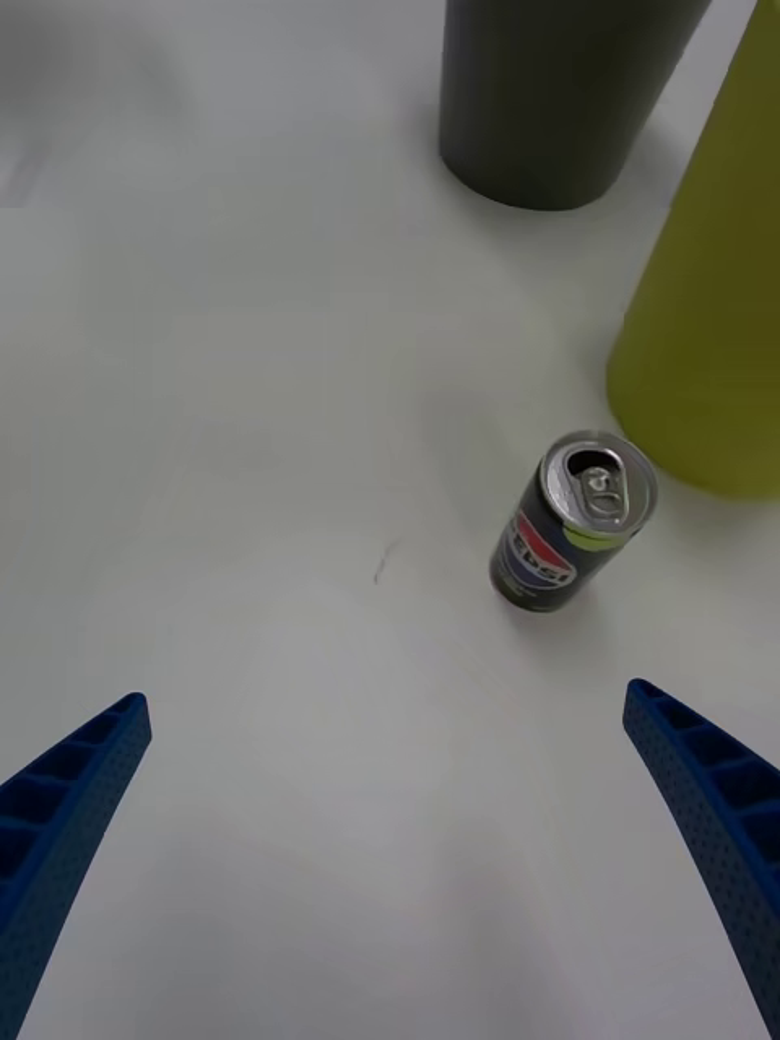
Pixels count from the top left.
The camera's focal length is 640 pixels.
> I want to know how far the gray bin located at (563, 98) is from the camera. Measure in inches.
The camera is 16.7 in from the gray bin located at (563, 98).
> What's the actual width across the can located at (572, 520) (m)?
Something like 0.048 m.
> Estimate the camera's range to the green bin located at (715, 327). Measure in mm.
It's roughly 311 mm from the lens.
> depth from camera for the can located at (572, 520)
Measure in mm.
265 mm, roughly.
